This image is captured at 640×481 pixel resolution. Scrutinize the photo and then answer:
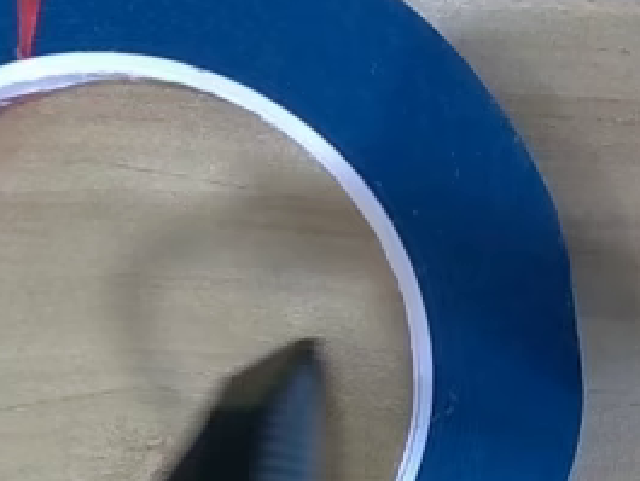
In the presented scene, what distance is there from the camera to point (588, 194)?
13.8 cm

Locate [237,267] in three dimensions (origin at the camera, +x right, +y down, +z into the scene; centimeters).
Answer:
(-1.2, 0.4, 14.6)

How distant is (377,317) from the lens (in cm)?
14.3

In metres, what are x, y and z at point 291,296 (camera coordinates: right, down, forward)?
(-0.004, 0.008, 0.145)

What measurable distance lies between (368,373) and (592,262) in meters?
0.038

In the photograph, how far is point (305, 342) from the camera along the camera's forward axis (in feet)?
0.464

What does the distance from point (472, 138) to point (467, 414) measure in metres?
0.039

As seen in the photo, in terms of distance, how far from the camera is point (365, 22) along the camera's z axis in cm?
13.2

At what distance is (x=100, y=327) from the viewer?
0.150 meters

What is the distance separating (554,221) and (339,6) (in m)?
0.041

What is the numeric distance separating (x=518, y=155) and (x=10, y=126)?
0.074m

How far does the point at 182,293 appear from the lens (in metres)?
0.148

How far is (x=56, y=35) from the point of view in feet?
0.450

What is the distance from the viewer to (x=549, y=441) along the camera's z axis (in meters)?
0.132

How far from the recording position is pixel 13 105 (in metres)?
0.147

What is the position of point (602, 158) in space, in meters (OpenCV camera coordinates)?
(0.042, -0.012, 0.137)

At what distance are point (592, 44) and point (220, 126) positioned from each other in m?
0.055

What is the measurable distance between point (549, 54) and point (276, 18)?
0.129 feet
